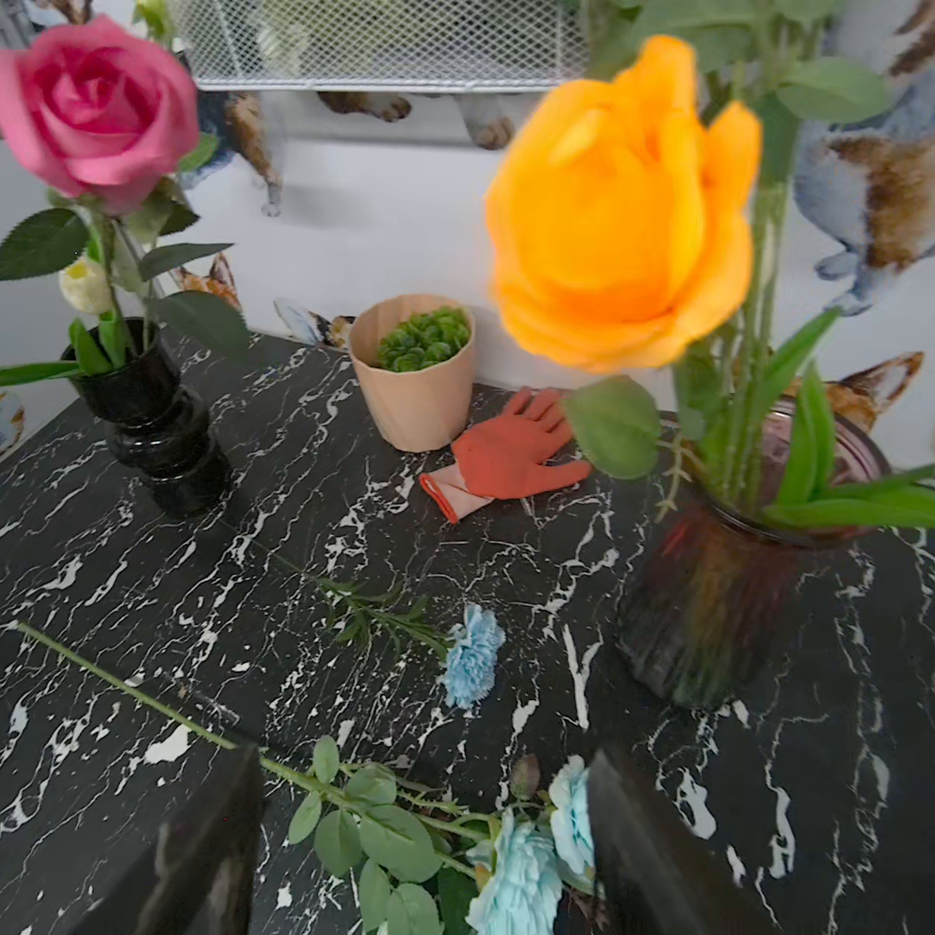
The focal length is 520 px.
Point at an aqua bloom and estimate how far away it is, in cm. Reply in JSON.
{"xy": [517, 904], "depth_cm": 28.8}
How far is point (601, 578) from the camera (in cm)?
47.8
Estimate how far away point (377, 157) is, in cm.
56.9
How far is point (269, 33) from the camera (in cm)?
40.1
